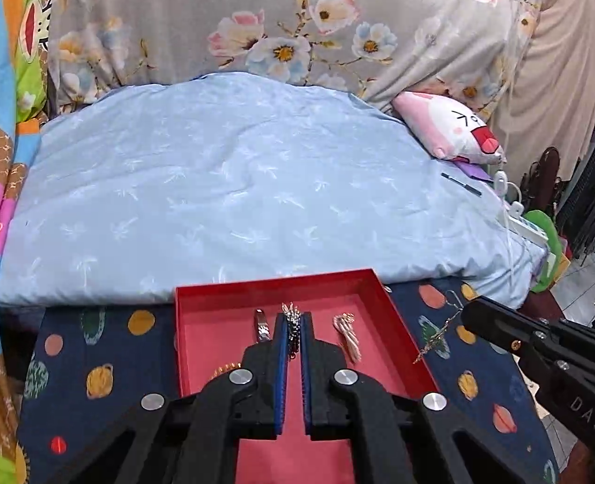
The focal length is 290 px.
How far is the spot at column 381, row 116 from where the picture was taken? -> Relative to the camera, the spot at column 381, row 116 sits at a depth of 97.6 centimetres.
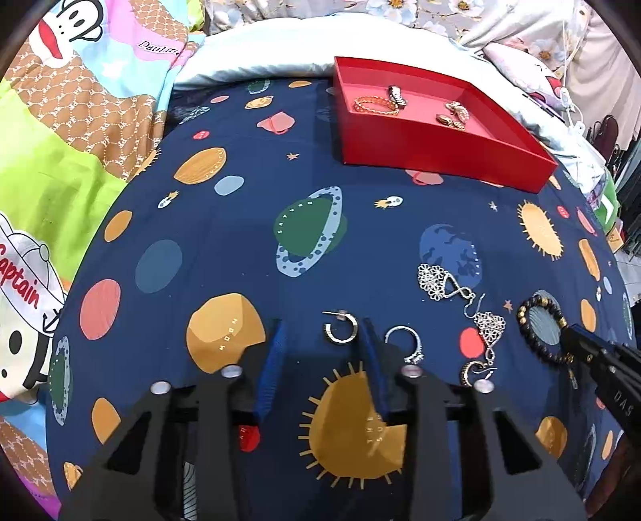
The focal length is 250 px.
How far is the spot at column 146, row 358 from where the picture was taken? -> Relative to the camera, the spot at column 146, row 358 sits at a depth of 11.1 centimetres.
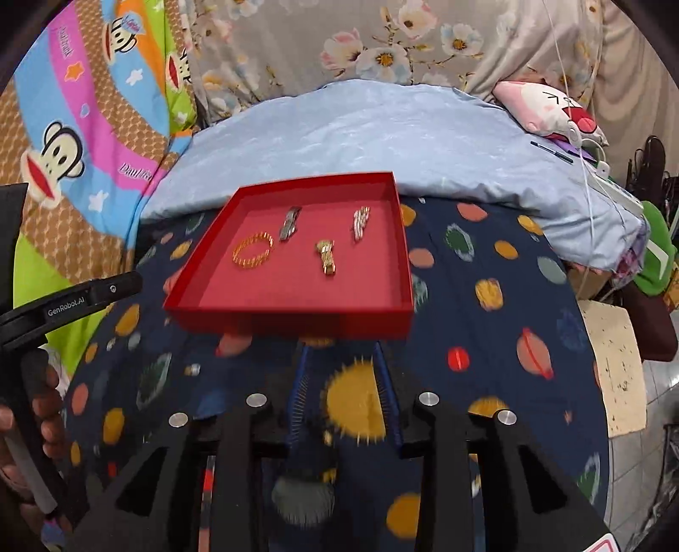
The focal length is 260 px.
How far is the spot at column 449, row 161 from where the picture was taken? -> Relative to the camera, the spot at column 449, row 161 sits at a depth of 40.3 centimetres.
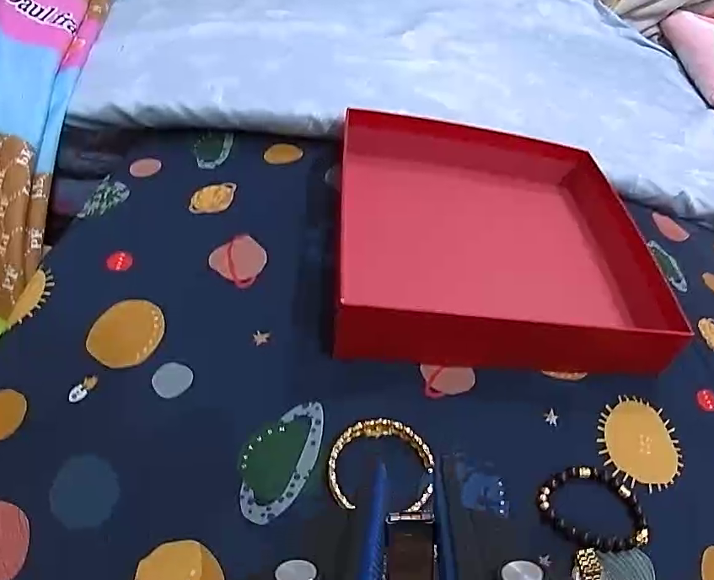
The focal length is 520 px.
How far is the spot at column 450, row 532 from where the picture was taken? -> Relative to the camera, the spot at column 450, row 532 sits at a depth of 8.5 centimetres.
